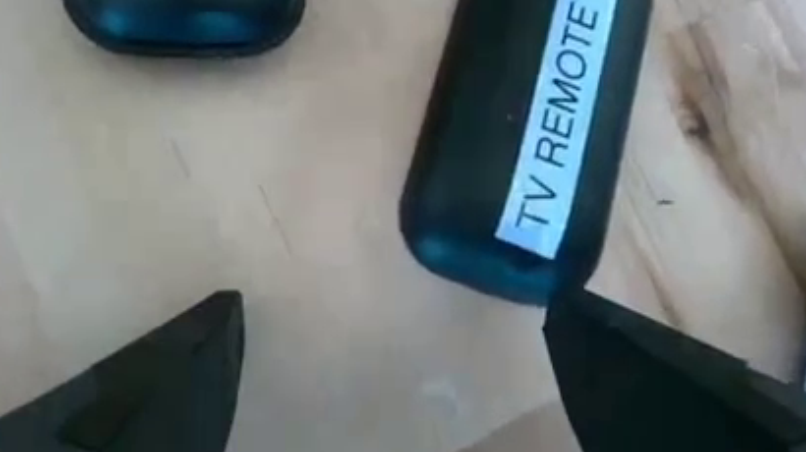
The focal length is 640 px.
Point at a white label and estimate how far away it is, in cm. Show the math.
Location: (529, 228)
Opposite edges: (536, 93), (593, 108)
Apparent size = √((593 − 536)² + (108 − 93)²) = 59 px
Physical size ≈ 1.1 cm
Distance from the camera = focal length × physical size / apparent size = 640 × 1.1 / 59 = 11.9 cm
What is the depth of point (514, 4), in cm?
12.3
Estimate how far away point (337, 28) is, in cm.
12.5
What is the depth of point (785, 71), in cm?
14.7
